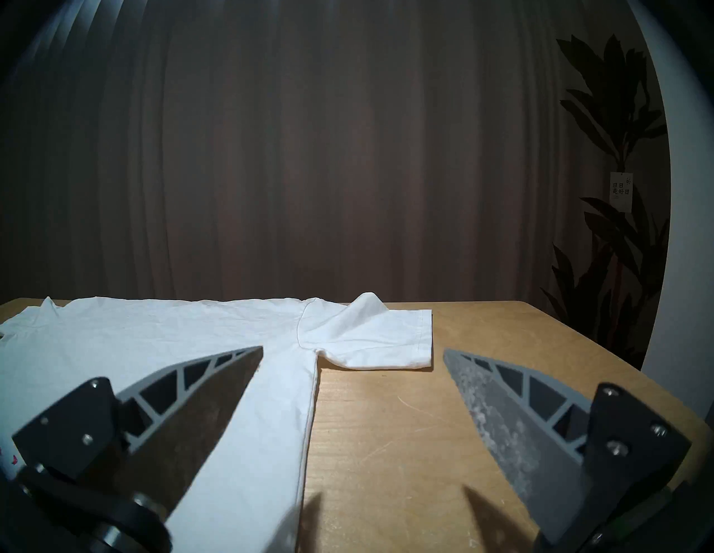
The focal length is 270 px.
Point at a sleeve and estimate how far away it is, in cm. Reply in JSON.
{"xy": [360, 335], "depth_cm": 34.5}
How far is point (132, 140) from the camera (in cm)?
92.4
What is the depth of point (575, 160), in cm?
93.0
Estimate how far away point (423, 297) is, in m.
1.059
